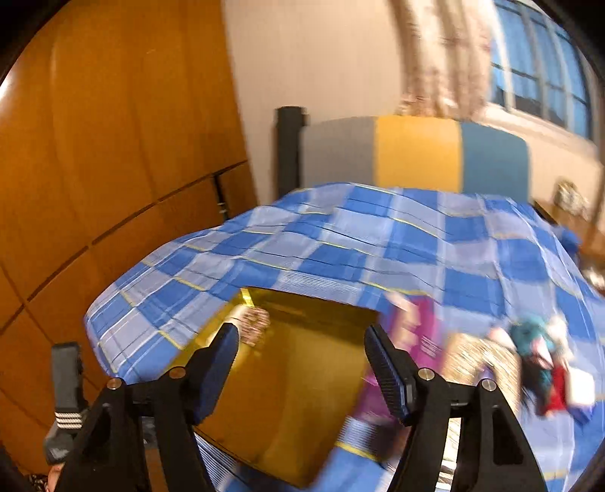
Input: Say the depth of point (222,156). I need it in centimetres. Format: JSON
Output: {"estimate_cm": 122.8}
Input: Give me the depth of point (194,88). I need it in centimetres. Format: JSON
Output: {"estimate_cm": 89.6}
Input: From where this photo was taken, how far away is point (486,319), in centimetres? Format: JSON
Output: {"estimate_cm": 33.1}
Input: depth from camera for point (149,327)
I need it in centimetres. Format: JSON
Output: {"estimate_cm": 45.7}
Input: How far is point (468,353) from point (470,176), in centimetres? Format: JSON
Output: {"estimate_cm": 87.4}
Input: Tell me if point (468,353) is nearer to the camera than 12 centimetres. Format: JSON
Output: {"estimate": false}
